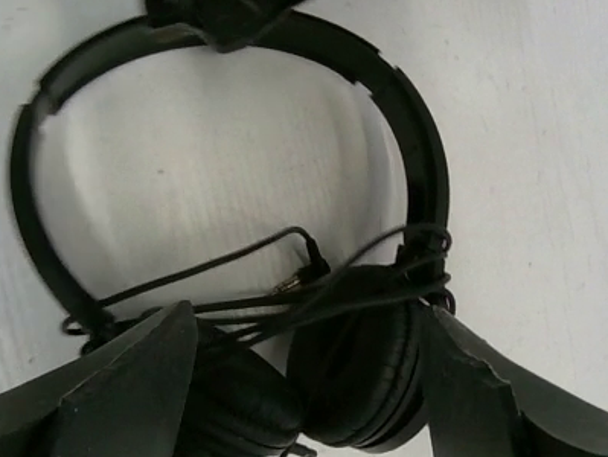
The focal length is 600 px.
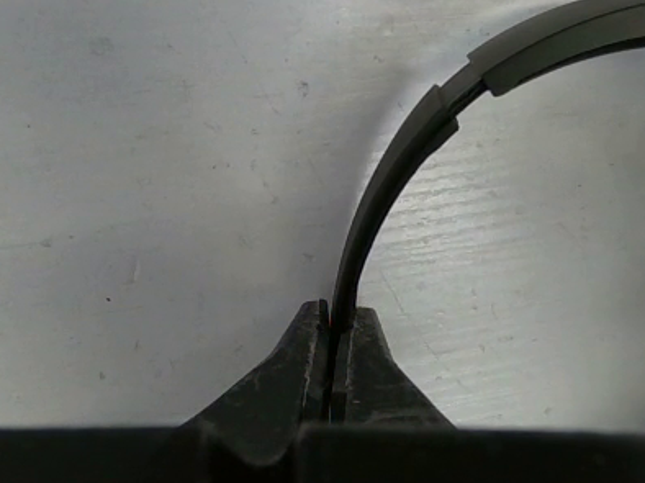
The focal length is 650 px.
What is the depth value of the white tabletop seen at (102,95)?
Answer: Around 135 mm
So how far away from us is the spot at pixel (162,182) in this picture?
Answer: Around 142 mm
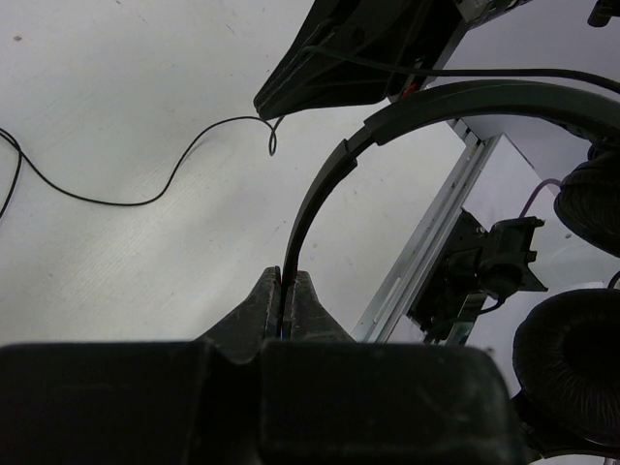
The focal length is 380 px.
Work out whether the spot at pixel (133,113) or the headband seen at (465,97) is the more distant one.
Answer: The spot at pixel (133,113)
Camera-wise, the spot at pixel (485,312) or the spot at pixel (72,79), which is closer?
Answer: The spot at pixel (72,79)
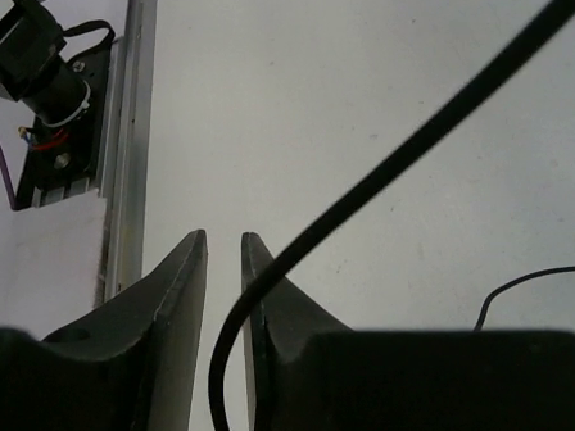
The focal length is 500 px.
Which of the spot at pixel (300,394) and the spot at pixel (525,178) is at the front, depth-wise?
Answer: The spot at pixel (300,394)
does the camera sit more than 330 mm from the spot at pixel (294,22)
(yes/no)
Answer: Yes
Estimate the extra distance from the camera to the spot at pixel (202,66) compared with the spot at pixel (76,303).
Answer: Around 105 mm
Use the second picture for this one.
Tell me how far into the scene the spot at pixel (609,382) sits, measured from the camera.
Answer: Around 175 mm
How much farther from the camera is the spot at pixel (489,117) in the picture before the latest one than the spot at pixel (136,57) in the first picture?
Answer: 427 mm
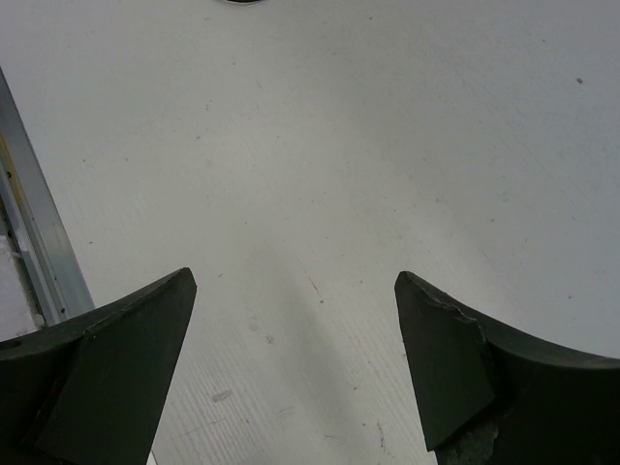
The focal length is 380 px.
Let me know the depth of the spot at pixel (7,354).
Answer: Around 68 mm
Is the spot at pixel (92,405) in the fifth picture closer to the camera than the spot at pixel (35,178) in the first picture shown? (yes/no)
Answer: Yes
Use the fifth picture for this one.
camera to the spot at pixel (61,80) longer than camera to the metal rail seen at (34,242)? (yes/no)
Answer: Yes
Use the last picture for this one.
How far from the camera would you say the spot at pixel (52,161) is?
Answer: Around 336 mm
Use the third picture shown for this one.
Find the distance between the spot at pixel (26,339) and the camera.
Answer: Around 333 mm
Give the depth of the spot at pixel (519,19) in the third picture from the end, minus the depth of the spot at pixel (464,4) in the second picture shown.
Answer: 393 mm
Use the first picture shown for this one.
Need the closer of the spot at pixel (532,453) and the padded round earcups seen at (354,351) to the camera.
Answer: The spot at pixel (532,453)
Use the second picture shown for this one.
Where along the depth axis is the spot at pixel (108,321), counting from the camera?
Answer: Around 152 mm
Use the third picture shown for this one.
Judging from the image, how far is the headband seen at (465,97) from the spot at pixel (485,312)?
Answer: Around 540 mm
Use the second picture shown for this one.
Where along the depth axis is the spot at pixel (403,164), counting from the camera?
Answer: Around 114 mm
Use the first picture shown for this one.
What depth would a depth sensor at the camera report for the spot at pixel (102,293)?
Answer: Around 234 mm
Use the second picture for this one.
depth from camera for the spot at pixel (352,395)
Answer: Around 92 mm
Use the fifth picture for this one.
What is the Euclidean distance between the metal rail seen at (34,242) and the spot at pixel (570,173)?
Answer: Around 463 mm
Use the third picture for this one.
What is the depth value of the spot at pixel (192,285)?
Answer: Around 404 mm
